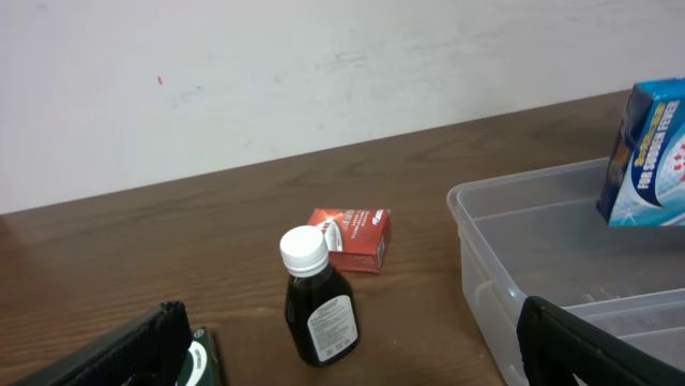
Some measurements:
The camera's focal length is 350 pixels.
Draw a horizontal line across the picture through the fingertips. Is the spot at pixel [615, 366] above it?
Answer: No.
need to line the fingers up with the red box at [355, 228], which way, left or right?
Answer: Right.
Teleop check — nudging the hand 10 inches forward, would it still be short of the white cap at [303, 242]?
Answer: No.
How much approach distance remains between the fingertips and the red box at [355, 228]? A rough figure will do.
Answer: 23 centimeters.
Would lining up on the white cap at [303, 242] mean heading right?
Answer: No.
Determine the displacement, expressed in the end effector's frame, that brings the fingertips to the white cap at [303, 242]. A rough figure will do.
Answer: Left 3 centimeters, down 5 centimeters, forward 11 centimeters.
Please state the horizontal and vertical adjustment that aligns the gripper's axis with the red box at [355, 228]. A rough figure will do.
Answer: Right 1 centimeter, down 11 centimeters.
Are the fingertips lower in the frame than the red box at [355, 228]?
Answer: Yes.
